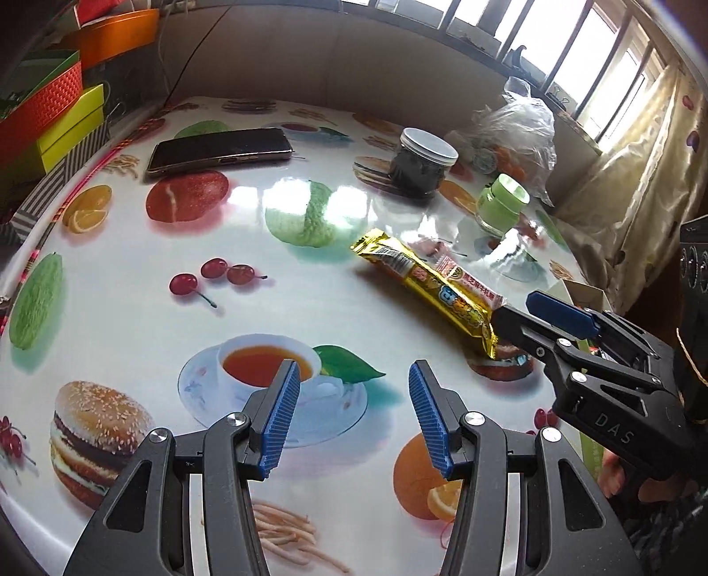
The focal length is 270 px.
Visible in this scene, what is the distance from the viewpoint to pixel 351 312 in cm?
18.6

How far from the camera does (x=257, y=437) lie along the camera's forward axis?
0.229ft

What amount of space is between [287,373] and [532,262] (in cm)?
33.9

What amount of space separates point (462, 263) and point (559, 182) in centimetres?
63.7

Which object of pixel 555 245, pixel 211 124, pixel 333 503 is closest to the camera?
pixel 333 503

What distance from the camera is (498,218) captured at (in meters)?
0.28

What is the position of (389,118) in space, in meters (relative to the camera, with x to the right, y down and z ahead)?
(0.075, -0.353, 0.450)

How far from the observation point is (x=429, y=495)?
0.13 m

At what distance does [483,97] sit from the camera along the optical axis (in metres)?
0.40

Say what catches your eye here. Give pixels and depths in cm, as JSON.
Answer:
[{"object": "glossy fruit-print tabletop", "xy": [133, 310], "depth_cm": 13.8}]

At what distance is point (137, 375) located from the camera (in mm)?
119

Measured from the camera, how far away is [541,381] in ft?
0.65

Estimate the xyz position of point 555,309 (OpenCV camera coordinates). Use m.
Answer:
(0.141, 0.009, 0.151)

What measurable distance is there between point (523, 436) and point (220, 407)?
0.469 ft

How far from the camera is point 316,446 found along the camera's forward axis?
0.434 ft

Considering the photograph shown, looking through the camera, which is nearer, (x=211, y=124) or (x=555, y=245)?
(x=211, y=124)

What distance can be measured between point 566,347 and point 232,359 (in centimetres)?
17.7

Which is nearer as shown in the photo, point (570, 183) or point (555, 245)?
point (555, 245)
